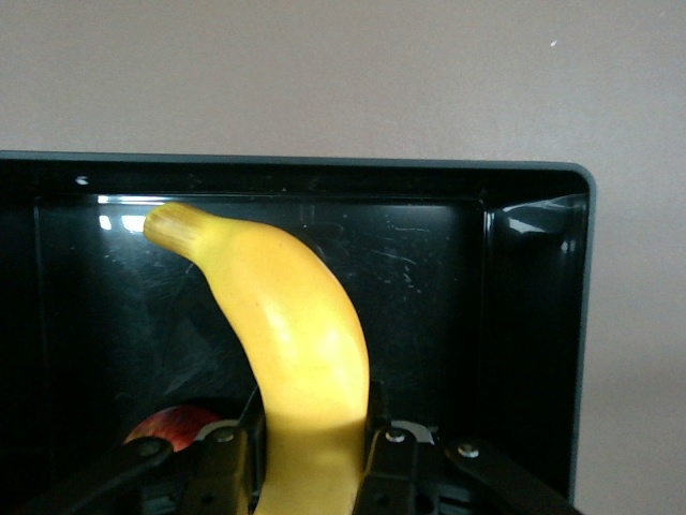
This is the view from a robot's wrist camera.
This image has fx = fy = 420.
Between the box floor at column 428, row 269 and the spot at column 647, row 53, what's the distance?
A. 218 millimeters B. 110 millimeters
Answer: A. 218 millimeters
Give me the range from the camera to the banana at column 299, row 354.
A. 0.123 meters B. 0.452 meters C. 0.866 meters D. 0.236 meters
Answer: A. 0.123 meters
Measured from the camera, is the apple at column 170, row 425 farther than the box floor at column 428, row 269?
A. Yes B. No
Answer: B. No
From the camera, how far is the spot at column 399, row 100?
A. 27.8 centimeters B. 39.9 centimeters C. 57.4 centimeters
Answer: A. 27.8 centimeters
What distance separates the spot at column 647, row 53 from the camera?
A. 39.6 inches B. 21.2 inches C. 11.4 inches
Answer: C. 11.4 inches
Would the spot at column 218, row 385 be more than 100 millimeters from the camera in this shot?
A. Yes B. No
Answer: A. Yes
